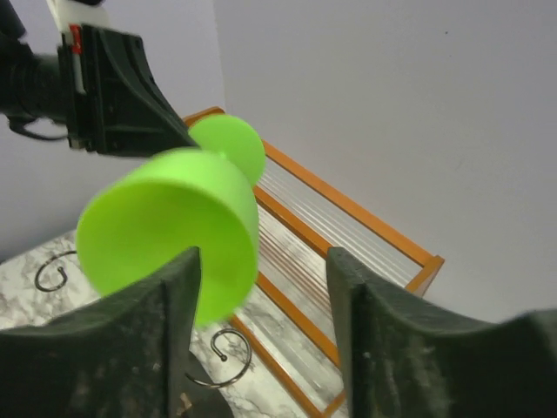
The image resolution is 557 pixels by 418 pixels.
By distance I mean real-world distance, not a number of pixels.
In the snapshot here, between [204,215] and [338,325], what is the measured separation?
0.249 ft

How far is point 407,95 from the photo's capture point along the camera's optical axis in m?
0.551

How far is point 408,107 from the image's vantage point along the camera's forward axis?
559mm

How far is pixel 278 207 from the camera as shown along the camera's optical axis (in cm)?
49.6

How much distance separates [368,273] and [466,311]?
0.663 meters

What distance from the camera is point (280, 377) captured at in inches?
23.44

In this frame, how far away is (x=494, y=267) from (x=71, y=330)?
647 millimetres

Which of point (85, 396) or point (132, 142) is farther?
point (132, 142)

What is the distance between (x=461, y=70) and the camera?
18.47 inches

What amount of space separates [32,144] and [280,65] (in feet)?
1.823

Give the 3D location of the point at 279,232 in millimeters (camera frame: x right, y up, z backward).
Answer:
(-1, -55, -851)

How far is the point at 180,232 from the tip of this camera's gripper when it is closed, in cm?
4.2

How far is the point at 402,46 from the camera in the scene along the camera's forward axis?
518 mm

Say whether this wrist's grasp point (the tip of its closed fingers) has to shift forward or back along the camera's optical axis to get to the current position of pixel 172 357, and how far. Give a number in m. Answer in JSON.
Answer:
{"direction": "back", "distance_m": 0.046}

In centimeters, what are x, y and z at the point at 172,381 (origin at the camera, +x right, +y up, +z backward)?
(-3.2, -5.2, -10.3)

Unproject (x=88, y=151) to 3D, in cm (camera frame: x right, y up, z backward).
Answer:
(-16.3, 5.0, -28.8)

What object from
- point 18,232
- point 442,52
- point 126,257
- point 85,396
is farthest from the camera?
point 18,232

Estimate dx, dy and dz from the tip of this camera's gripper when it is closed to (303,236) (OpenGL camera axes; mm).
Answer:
(38, -16, -313)

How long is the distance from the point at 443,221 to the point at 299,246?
331mm

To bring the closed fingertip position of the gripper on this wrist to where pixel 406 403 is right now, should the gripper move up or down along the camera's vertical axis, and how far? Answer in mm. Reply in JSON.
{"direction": "down", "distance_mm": 20}

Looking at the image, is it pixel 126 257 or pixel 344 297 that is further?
pixel 126 257

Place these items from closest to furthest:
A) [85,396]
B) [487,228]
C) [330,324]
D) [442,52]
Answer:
[85,396] < [442,52] < [487,228] < [330,324]

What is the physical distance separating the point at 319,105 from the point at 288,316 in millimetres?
430

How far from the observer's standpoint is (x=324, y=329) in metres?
0.675

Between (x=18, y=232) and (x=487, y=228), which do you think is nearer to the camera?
(x=487, y=228)

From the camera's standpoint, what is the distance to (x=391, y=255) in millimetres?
456

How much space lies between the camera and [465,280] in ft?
2.053
